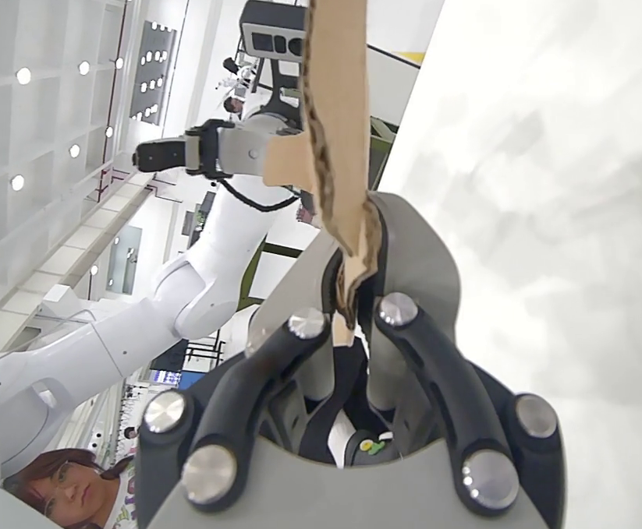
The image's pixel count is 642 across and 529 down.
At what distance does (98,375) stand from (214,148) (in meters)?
0.407

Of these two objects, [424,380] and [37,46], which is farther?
[37,46]

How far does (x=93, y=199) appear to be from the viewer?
6951 millimetres

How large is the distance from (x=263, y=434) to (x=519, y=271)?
32.0 cm

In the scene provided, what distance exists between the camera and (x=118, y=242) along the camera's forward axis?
6.538 metres

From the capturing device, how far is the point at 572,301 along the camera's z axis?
26.9 centimetres

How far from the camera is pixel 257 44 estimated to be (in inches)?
11.07

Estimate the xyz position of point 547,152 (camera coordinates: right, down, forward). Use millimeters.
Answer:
(205, -101, 305)

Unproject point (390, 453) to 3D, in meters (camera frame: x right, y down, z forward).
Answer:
(0.109, 0.305, 0.620)

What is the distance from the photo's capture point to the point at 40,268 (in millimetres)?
6117

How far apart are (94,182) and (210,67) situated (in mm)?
2979

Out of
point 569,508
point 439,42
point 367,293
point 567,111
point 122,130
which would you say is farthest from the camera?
point 122,130

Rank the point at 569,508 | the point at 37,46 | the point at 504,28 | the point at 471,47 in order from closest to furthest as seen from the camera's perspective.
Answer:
1. the point at 569,508
2. the point at 504,28
3. the point at 471,47
4. the point at 37,46

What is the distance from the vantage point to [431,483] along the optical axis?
6.1cm

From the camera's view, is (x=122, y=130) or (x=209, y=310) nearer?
(x=209, y=310)

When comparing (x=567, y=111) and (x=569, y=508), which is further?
(x=567, y=111)

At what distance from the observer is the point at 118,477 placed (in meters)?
1.025

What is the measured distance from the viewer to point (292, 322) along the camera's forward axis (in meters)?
0.087

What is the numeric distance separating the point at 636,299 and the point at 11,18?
6.512 m

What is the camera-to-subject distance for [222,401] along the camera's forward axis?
7.3cm

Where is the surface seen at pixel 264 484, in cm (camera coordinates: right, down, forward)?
(-0.9, 3.5, 6.3)

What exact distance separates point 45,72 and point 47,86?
20.7cm
